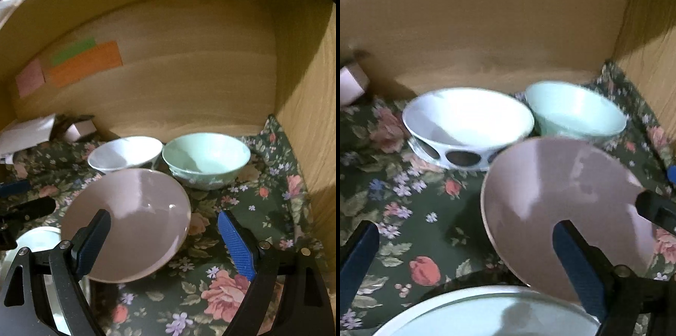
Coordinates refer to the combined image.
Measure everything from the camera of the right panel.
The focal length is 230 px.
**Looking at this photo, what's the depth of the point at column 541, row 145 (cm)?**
22.3 cm

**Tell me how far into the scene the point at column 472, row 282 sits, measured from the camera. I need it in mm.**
172 mm

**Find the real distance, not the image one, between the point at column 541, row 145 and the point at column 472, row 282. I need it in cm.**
13.9 cm

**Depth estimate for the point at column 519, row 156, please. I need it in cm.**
21.1 cm

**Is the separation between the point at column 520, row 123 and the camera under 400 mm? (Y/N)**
Y

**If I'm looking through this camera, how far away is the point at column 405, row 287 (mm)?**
159 mm

